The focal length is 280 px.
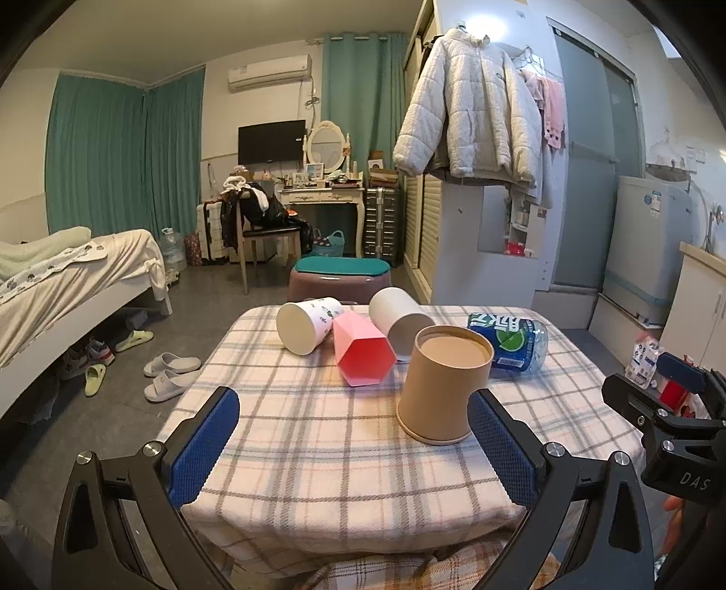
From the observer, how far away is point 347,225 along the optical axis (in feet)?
8.30

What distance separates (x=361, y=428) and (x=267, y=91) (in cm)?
319.8

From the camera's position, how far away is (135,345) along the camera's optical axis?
4.045ft

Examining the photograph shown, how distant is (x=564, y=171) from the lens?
1.05m

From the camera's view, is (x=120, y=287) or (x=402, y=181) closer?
(x=120, y=287)

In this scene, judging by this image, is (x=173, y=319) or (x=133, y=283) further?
(x=173, y=319)

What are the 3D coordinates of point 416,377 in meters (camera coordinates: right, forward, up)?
(0.056, 0.234, -0.058)

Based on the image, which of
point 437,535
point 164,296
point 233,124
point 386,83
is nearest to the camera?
point 437,535

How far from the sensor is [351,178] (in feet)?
7.86

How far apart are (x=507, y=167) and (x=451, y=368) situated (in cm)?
107.3

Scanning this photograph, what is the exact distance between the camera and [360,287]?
32.42 inches

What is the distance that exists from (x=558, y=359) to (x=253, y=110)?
3.20 metres

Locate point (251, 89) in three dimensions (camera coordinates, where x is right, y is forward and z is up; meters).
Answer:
(-1.078, 2.145, 2.366)

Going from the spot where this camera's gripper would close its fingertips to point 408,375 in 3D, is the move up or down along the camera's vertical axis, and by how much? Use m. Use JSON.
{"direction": "down", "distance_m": 0.025}

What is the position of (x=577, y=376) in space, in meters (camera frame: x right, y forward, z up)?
(0.330, 0.302, -0.095)

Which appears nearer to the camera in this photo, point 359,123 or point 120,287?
point 120,287

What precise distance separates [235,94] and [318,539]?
3471 mm

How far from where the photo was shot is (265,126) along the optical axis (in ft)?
7.54

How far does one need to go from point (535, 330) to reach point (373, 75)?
295.1cm

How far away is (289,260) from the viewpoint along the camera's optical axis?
2.64 meters

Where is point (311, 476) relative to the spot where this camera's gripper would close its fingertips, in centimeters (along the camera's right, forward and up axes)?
(-3.5, 7.6, -10.6)

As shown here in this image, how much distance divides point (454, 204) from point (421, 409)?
1179 millimetres

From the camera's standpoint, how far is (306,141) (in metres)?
2.35

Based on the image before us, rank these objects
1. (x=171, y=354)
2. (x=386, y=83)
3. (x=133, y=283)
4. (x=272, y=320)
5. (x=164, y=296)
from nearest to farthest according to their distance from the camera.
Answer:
1. (x=272, y=320)
2. (x=171, y=354)
3. (x=133, y=283)
4. (x=164, y=296)
5. (x=386, y=83)

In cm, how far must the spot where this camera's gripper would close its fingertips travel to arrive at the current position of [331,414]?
16.4

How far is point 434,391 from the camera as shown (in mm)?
222

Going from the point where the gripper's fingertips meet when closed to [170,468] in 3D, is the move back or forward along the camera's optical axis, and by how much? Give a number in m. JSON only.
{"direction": "back", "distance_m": 0.074}
